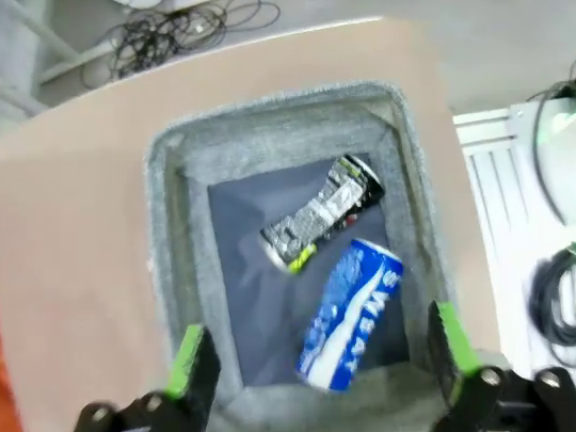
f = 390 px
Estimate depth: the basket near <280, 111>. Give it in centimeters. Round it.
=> 33 cm
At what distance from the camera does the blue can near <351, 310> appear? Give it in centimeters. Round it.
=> 30 cm
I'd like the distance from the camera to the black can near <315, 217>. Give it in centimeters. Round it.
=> 32 cm
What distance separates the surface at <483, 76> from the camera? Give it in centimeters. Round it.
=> 120 cm
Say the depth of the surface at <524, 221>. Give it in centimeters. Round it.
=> 46 cm
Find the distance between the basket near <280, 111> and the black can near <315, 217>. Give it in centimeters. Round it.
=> 10 cm
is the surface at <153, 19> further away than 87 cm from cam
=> yes
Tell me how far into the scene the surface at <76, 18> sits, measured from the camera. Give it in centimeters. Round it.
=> 159 cm
